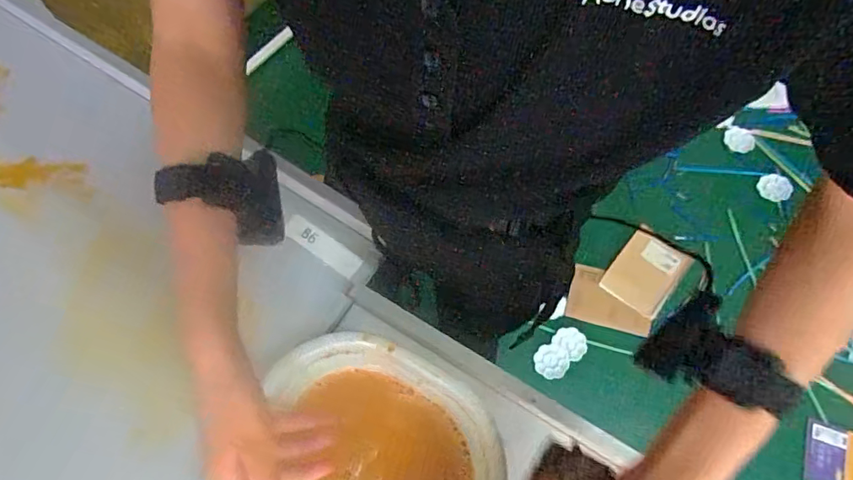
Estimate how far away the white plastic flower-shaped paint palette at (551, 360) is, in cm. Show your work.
Opposite edges: (533, 362), (570, 362)
Physical size ≈ 9.3 cm
Apparent size = 570 - 533 = 37 px
Focal length ≈ 510 px
Distance from the camera = focal length * physical size / apparent size = 510 * 9.3 / 37 = 128.2 cm
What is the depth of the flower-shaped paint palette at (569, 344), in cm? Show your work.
Opposite edges: (557, 329), (585, 354)
Physical size ≈ 9.2 cm
Apparent size = sqrt((585 - 557)^2 + (354 - 329)^2) = 38 px
Distance from the camera = focal length * physical size / apparent size = 510 * 9.2 / 38 = 123.5 cm
